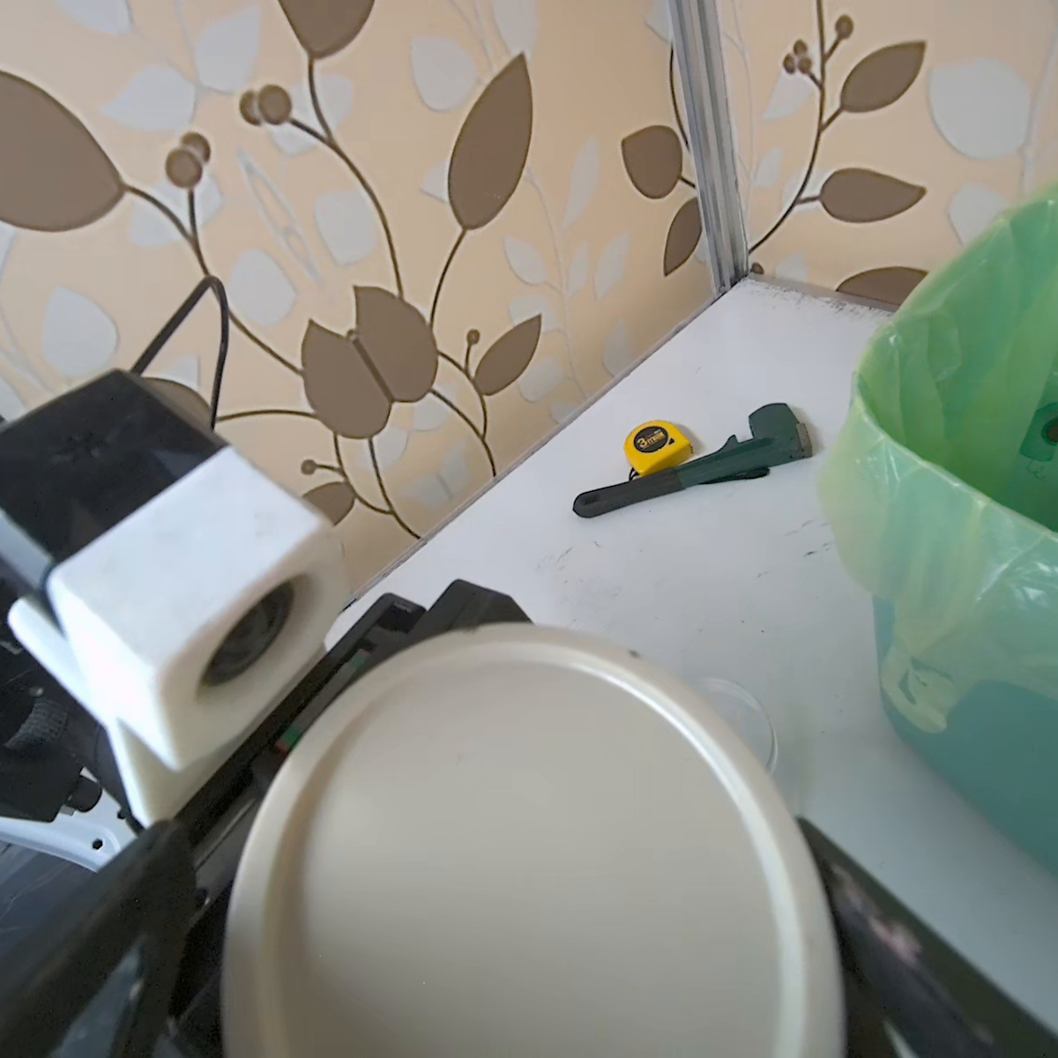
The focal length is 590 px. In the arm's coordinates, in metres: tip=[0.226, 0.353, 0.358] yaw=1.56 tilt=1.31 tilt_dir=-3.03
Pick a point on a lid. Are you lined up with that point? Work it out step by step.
Lid: at (525, 916)
Spot straight below the gripper: (473, 856)
Offset right in the image ≈ 0.008 m
Offset up in the image ≈ -0.009 m
Image right, in the arm's axes = (cos(yaw), sin(yaw)) = (cos(1.56), sin(1.56)) = (0.011, 1.000)
Image up, in the arm's axes = (-sin(yaw), cos(yaw)) = (-1.000, 0.011)
Move = offset right * image right + offset up * image up = 0.008 * (0.011, 1.000) + (-0.009) * (-1.000, 0.011) = (0.009, 0.008) m
New position = tip + move = (0.226, 0.353) + (0.009, 0.008) = (0.235, 0.361) m
Distance to move = sqrt(0.009^2 + 0.008^2) = 0.012 m
Lined up (within 0.02 m)? 0.012 < 0.02, so yes
